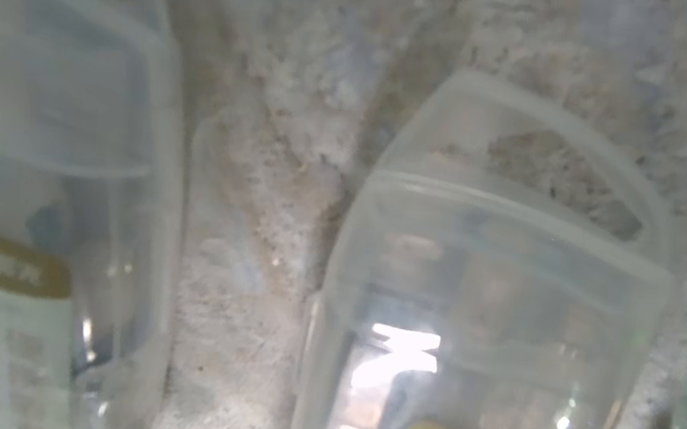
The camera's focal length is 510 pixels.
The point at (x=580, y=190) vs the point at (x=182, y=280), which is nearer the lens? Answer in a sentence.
Looking at the point at (x=580, y=190) and the point at (x=182, y=280), the camera sits closer to the point at (x=580, y=190).

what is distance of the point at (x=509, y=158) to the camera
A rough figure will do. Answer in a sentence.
The estimated depth of the point at (x=509, y=158) from the camera is 67 mm.

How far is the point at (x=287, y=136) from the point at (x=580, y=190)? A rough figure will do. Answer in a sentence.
As the crow flies, the point at (x=287, y=136) to the point at (x=580, y=190) is 41 mm.

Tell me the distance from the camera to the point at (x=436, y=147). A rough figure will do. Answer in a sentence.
In this image, the depth of the point at (x=436, y=147) is roughly 69 mm.

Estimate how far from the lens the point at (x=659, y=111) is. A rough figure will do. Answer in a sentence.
The image puts the point at (x=659, y=111) at a depth of 60 mm.

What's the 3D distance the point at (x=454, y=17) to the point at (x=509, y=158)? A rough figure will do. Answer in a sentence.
The actual distance between the point at (x=454, y=17) and the point at (x=509, y=158) is close to 19 mm.

